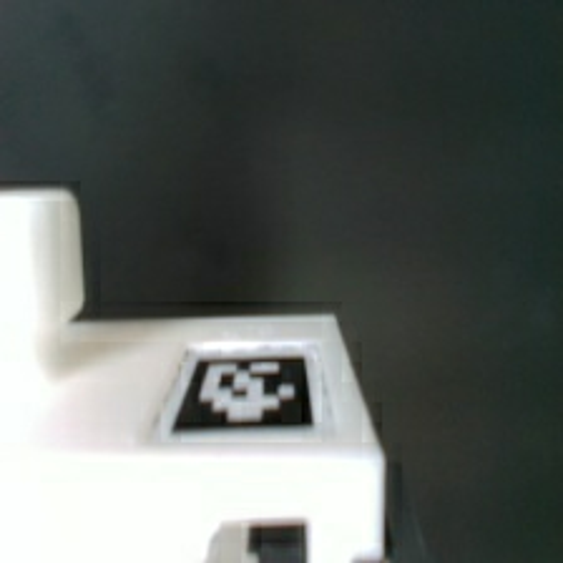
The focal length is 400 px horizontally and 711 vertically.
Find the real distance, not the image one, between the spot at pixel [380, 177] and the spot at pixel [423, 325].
My estimate is 38 millimetres.
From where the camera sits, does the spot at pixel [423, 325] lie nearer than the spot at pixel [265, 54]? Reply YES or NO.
NO
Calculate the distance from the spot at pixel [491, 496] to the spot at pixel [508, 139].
They're about 88 millimetres apart.
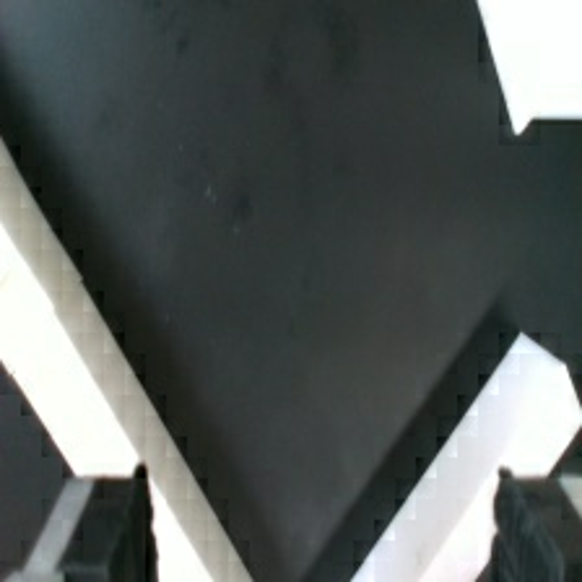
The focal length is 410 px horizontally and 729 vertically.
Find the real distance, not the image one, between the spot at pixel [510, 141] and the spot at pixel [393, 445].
My estimate is 102 millimetres.
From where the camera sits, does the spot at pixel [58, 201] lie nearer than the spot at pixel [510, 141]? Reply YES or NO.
YES
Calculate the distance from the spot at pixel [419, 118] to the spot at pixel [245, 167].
They're about 82 millimetres apart.
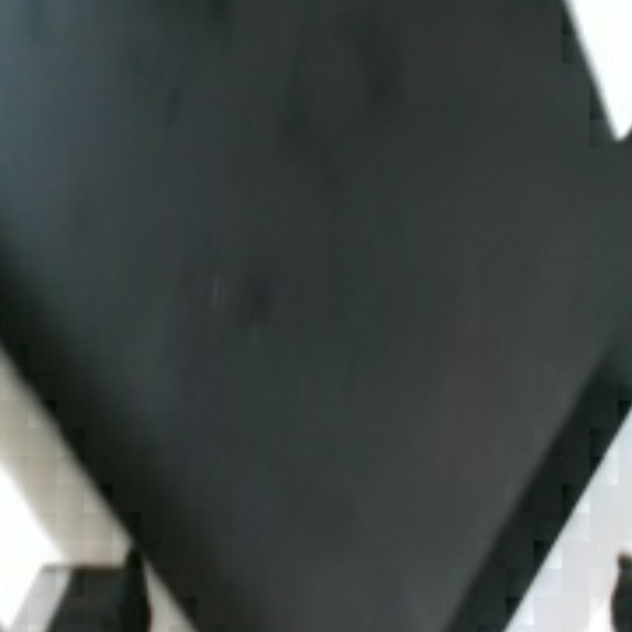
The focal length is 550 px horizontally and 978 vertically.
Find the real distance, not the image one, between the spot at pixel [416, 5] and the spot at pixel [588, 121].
My estimate is 68 millimetres.
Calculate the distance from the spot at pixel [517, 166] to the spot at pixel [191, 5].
They're about 116 millimetres apart.
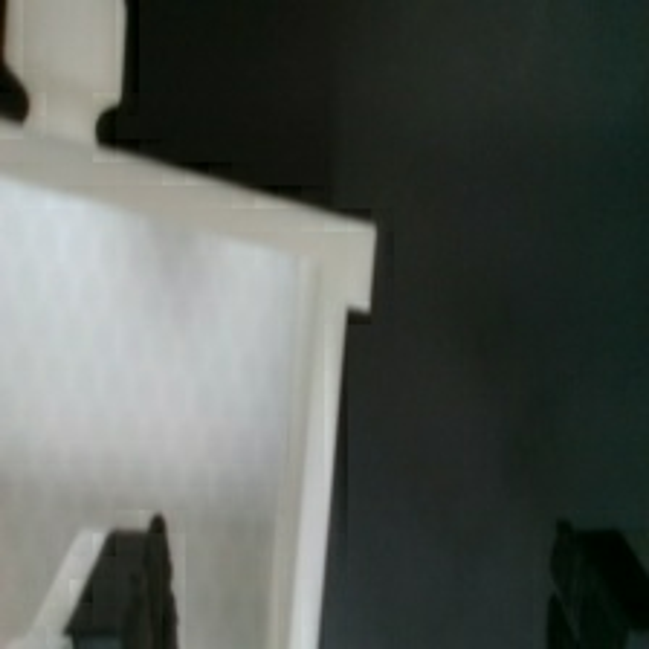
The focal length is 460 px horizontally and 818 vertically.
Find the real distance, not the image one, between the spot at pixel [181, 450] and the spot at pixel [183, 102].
My estimate is 48 millimetres.
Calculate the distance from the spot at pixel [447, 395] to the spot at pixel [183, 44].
They're about 85 millimetres apart.
